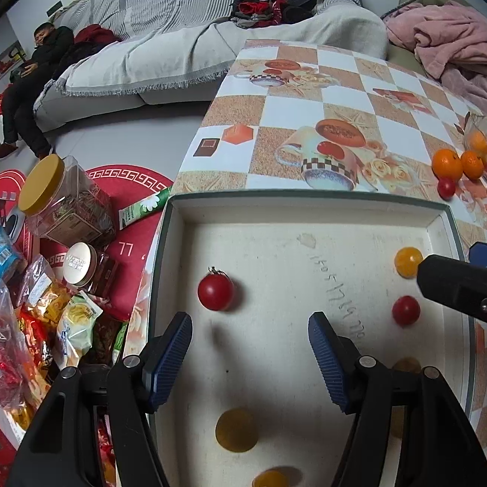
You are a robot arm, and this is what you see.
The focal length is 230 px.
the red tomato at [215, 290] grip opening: 0.02 m
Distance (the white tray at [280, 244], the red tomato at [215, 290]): 0.06 m
